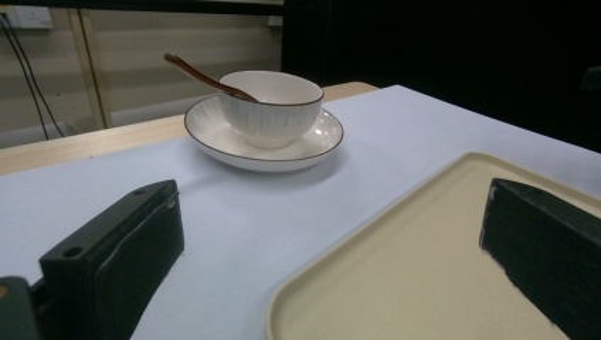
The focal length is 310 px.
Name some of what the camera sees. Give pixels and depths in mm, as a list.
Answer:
- bowl (274, 106): 291 mm
- tray (425, 269): 235 mm

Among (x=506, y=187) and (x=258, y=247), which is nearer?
(x=506, y=187)

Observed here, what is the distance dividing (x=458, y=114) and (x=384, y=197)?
36.1 cm

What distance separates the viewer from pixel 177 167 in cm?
31.1

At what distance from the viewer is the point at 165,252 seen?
0.078m

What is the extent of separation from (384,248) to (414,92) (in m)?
0.505

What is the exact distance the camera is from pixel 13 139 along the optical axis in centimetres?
133.3

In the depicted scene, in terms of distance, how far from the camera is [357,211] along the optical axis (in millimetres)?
291

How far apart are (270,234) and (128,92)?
1404 mm

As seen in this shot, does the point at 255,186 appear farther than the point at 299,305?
Yes

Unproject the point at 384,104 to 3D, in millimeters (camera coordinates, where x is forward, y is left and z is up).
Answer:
(568, -155, 123)

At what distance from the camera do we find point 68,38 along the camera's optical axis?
1113 millimetres

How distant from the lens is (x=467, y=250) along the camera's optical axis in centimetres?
26.1

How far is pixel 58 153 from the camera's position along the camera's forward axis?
34.0 centimetres

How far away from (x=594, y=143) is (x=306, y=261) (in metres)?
1.240

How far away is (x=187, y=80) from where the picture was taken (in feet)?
5.159

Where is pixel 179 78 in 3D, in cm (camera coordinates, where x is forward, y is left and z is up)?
(153.2, 60.7, 45.9)
